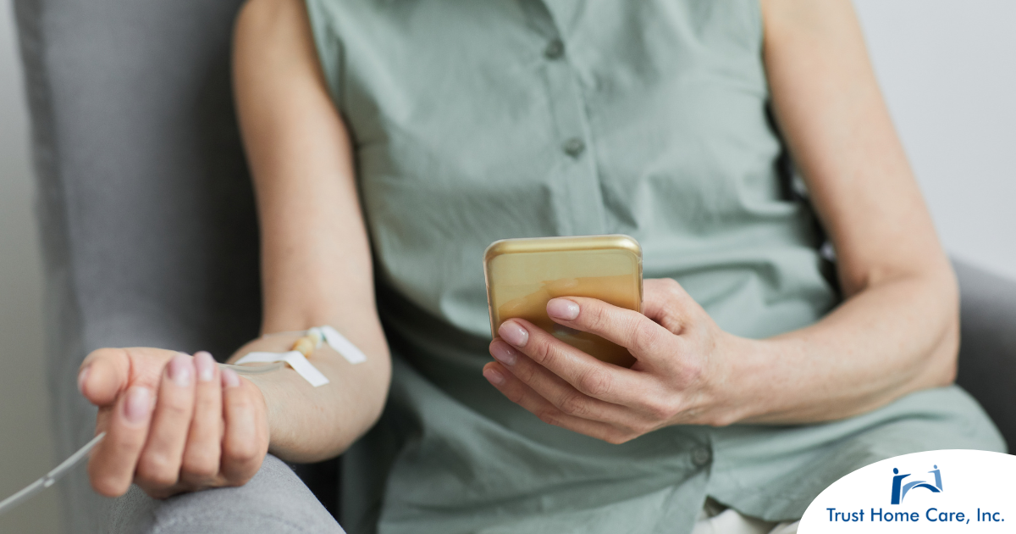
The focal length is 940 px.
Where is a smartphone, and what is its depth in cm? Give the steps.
Location: (563, 278)
Edges: (483, 274), (640, 290)
Apparent span = sqrt((640 - 483)**2 + (290 - 274)**2) = 158 px
Actual span ~ 6.9 cm
Depth = focal length * actual span / apparent span = 940 * 6.9 / 158 = 41.1 cm
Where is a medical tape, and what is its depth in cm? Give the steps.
Location: (293, 363)
Edges: (247, 354), (327, 377)
Apparent span = sqrt((327 - 247)**2 + (377 - 354)**2) = 83 px
Actual span ~ 4.4 cm
Depth = focal length * actual span / apparent span = 940 * 4.4 / 83 = 49.8 cm
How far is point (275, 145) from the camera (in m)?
0.61
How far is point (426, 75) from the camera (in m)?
0.61
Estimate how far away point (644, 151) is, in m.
0.58
